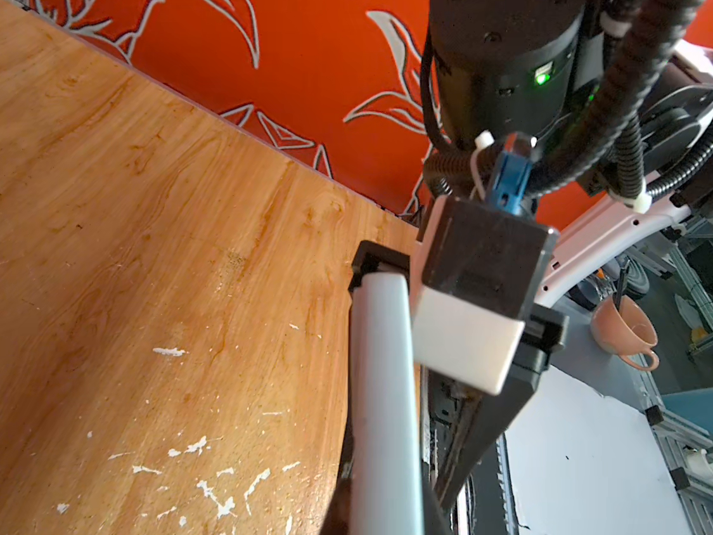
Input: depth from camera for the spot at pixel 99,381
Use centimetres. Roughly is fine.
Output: 39 centimetres
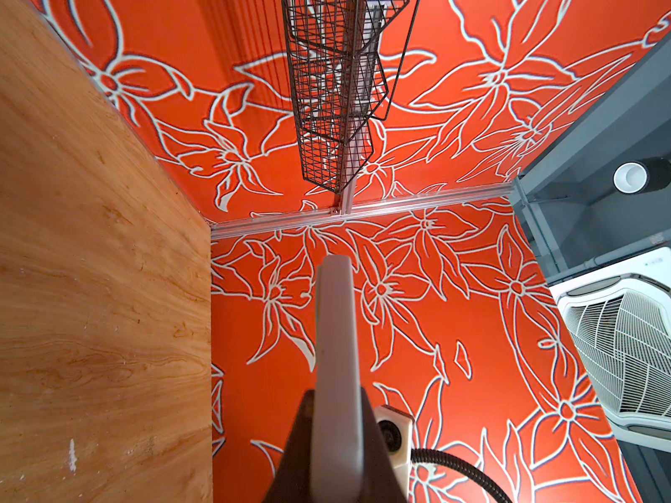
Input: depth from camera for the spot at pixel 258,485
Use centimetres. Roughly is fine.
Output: 65 centimetres
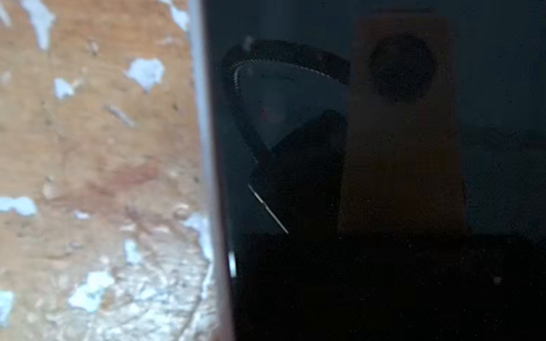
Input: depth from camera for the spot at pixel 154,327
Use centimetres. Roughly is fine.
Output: 11 centimetres
